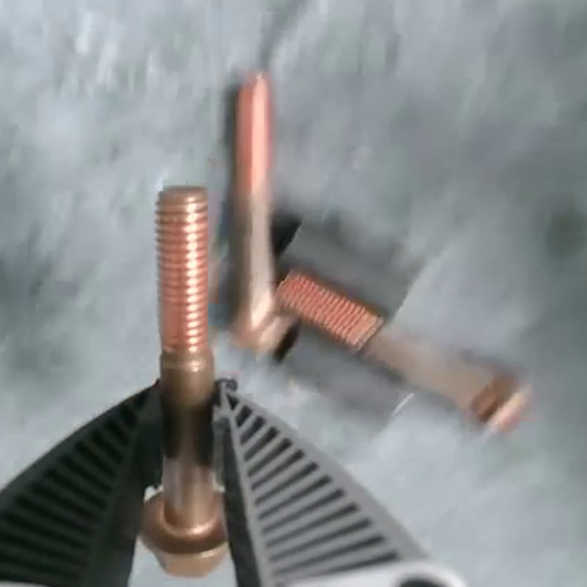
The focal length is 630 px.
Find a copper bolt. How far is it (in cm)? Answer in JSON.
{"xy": [184, 534], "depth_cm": 12.0}
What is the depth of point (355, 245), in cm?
17.3
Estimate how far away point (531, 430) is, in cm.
18.2
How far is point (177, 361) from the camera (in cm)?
11.4
